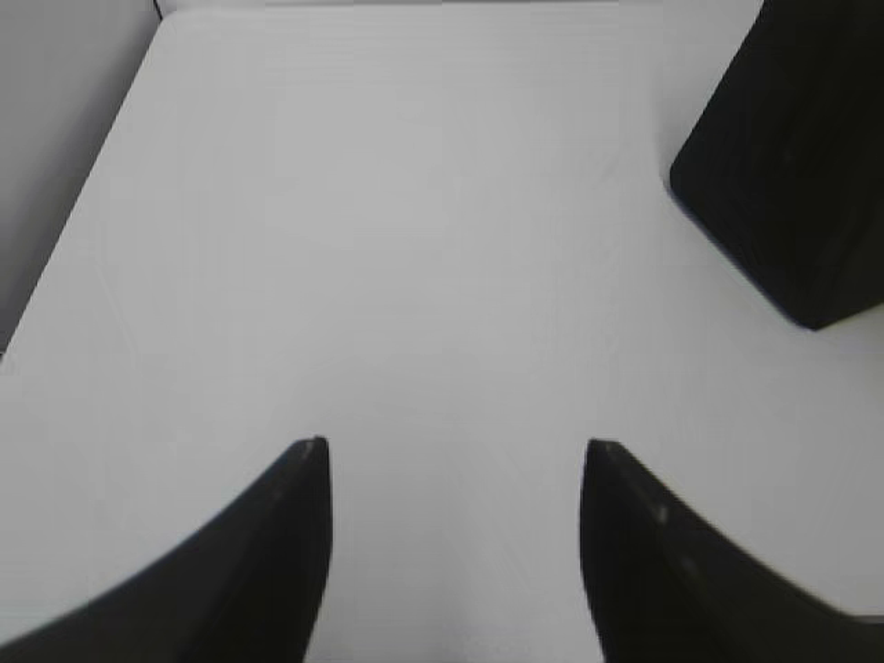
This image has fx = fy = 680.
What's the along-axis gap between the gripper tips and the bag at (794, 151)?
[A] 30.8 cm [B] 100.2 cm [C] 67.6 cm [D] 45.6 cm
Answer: A
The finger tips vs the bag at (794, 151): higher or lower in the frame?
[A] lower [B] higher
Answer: A
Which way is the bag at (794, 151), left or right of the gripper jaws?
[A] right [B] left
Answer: A
